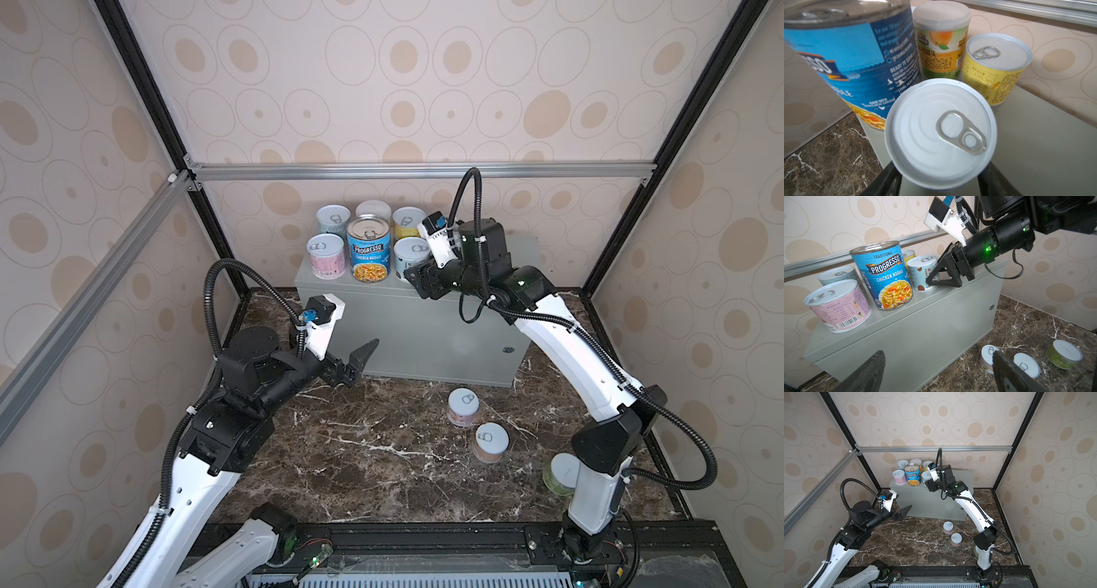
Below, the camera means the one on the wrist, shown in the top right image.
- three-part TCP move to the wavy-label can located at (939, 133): Right: 0.0 inches, up: 1.5 inches, back: 0.4 inches
